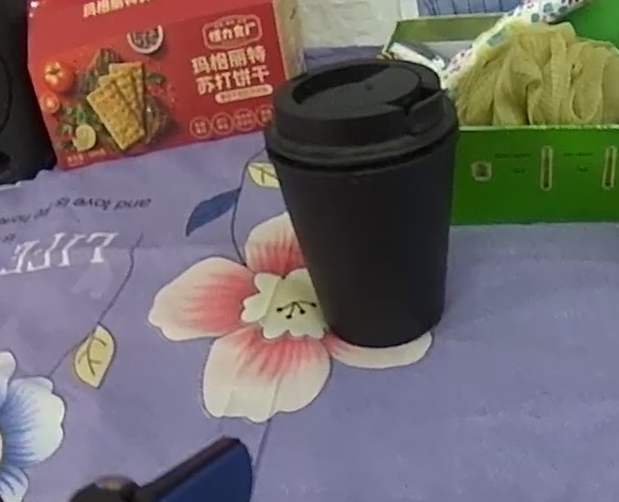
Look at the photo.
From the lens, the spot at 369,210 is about 26.8 cm away.
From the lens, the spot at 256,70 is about 52.2 cm away.
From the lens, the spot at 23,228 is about 49.7 cm away.
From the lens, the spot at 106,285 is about 40.4 cm away.
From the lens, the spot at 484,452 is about 24.9 cm away.
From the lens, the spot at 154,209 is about 47.3 cm away.
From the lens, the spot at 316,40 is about 63.1 cm away.
